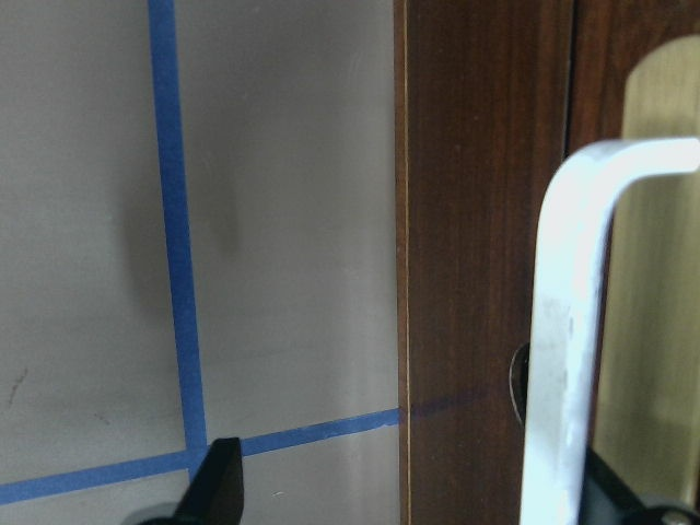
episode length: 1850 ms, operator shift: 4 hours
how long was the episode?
1850 ms
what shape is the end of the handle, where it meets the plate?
curved, like a hook
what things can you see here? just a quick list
door handle, brown wood panel, blue tape, grey surface, black gripper fingers
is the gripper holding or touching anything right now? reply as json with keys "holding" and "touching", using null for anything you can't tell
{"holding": null, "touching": null}
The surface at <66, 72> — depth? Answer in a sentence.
Its depth is about 198 mm.
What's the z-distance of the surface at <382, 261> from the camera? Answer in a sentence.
It's roughly 265 mm from the lens.
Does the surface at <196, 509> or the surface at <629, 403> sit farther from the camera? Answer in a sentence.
It would be the surface at <629, 403>.
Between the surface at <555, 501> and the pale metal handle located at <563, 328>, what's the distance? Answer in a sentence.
The distance is about 45 mm.
